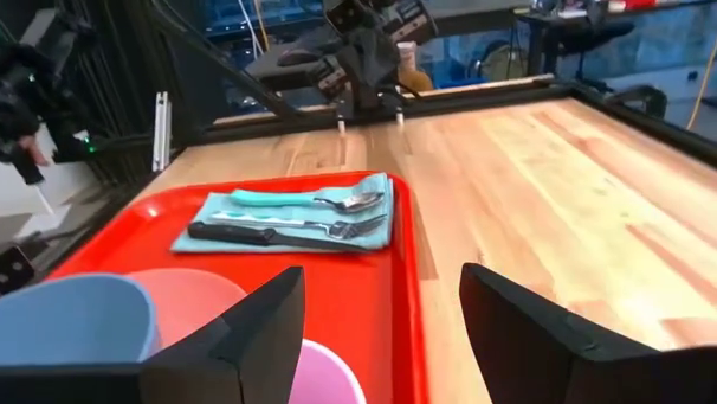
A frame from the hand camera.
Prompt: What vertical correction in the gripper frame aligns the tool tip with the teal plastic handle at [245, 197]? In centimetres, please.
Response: 9.1cm down

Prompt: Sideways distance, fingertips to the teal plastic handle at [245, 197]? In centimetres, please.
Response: 13.5cm left

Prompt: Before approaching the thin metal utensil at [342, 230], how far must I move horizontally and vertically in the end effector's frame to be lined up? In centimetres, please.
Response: 1.5cm left, 9.9cm down

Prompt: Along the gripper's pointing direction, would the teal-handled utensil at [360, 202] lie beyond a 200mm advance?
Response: yes

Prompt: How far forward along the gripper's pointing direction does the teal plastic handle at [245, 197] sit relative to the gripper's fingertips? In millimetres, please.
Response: 352mm

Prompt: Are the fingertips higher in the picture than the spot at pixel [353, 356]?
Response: yes

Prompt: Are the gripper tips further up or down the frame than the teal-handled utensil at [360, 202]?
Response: down

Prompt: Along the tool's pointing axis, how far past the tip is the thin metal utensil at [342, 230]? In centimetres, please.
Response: 26.8cm

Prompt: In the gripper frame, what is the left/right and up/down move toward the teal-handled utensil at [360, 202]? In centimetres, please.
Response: 0.4cm right, 8.2cm down

